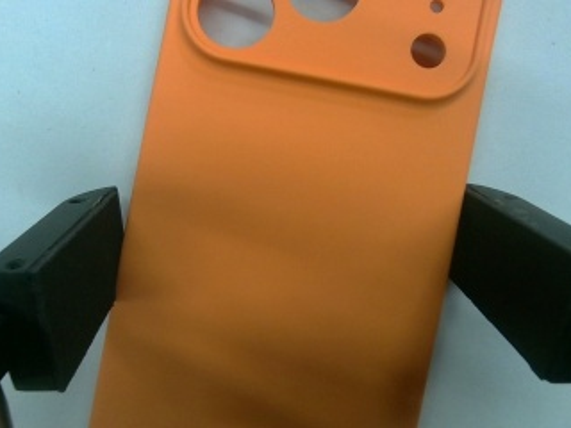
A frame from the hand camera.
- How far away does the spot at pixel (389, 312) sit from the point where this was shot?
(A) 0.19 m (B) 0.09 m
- (B) 0.09 m
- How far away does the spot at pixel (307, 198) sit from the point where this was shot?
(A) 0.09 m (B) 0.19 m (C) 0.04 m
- (A) 0.09 m
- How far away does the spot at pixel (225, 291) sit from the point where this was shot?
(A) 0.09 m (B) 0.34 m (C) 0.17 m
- (A) 0.09 m
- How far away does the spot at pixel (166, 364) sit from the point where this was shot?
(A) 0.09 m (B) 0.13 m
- (A) 0.09 m
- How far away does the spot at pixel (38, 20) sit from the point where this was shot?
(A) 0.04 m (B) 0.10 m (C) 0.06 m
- (B) 0.10 m
